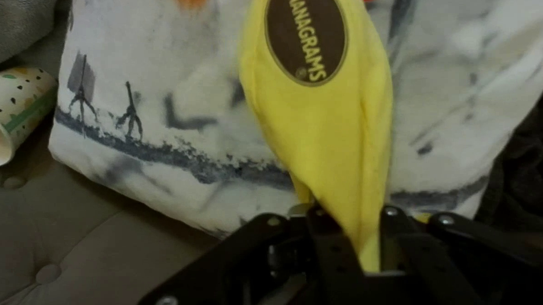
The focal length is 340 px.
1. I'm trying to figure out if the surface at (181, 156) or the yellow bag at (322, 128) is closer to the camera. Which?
the yellow bag at (322, 128)
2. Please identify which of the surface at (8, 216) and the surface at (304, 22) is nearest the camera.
the surface at (304, 22)
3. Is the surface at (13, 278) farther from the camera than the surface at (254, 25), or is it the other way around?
the surface at (13, 278)
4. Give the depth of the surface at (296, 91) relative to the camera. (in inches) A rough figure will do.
about 6 in
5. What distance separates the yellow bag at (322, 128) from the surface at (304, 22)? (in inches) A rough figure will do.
about 2 in
